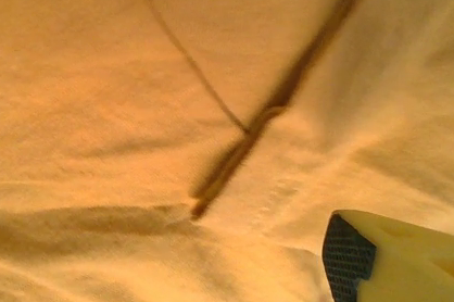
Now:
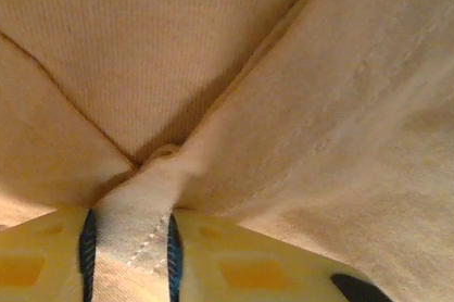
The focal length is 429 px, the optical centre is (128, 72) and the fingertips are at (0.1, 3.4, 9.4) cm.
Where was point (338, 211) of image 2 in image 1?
[389, 144]
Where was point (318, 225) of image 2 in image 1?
[378, 158]
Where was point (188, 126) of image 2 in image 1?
[288, 89]
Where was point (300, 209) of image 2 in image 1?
[361, 149]
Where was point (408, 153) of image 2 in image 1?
[429, 85]
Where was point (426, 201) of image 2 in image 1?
[447, 120]
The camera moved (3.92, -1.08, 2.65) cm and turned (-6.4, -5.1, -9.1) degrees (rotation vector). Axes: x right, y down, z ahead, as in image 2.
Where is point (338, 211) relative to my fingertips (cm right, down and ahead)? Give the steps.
Match in image 1: (389, 144)
Lens distortion: small
Corrected for the turn = (389, 144) rotated by (6.4, 5.1, 9.1) degrees = (427, 143)
Shift in x = 427 - 338 = 89 px
Pixels from centre = 427 - 128 = 299 px
Depth = (focal length · move right - pixels from centre · move ahead) / shift = (429 · 3.92 - 299 · 2.65) / 89 = (1681.68 - 792.35) / 89 = 889.33 / 89 = 10.0 cm
Right of the camera = (x - centre x) · depth / focal length = (338 - 128) · 10.0 / 429 = 4.9 cm
Down from the camera = (y - centre y) · depth / focal length = (211 - 72) · 10.0 / 429 = 3.2 cm
Offset = (right, down, depth) - fingertips = (4.9, 3.2, 10.0) - (0.1, 3.4, 9.4) = (4.8, -0.2, 0.6) cm
Between the fingers? maybe
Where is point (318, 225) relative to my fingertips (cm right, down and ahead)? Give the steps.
Match in image 1: (378, 158)
Lens distortion: small
Corrected for the turn = (378, 158) rotated by (6.4, 5.1, 9.1) degrees = (412, 155)
Shift in x = 412 - 318 = 94 px
Pixels from centre = 412 - 128 = 284 px
Depth = (focal length · move right - pixels from centre · move ahead) / shift = (429 · 3.92 - 284 · 2.65) / 94 = (1681.68 - 752.6) / 94 = 929.08 / 94 = 9.9 cm
Right of the camera = (x - centre x) · depth / focal length = (318 - 128) · 9.9 / 429 = 4.4 cm
Down from the camera = (y - centre y) · depth / focal length = (225 - 72) · 9.9 / 429 = 3.5 cm
Offset = (right, down, depth) - fingertips = (4.4, 3.5, 9.9) - (0.1, 3.4, 9.4) = (4.3, 0.1, 0.5) cm
Between the fingers? maybe
